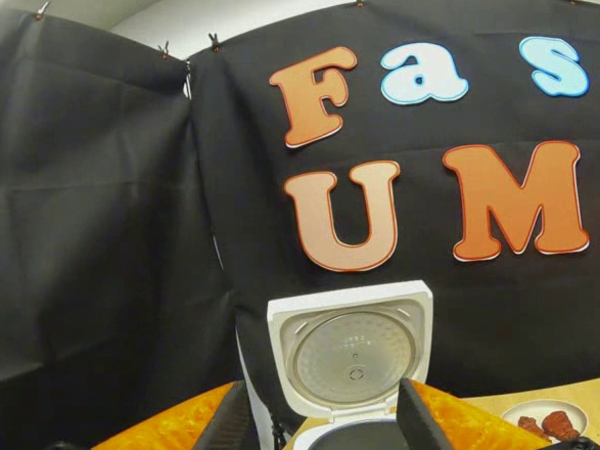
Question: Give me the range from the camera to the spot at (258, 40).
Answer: 1021 mm

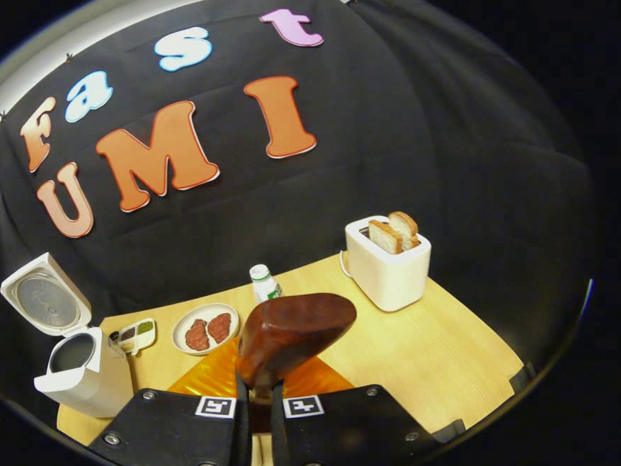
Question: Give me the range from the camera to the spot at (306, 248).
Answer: 804 mm

